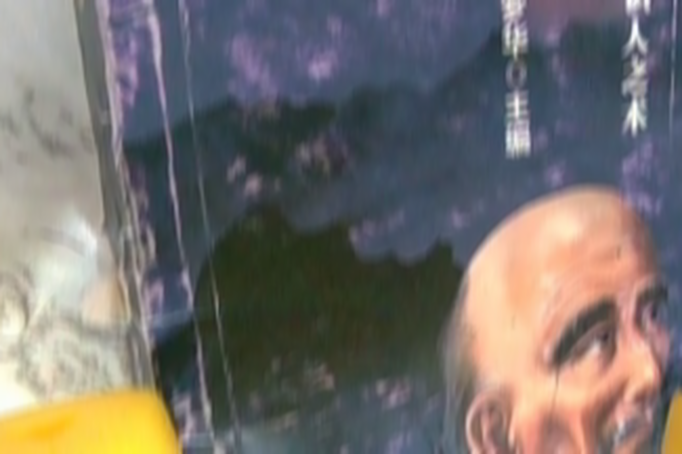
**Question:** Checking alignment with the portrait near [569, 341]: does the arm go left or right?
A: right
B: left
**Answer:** A

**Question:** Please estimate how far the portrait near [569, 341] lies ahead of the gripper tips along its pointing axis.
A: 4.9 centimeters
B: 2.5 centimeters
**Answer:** B

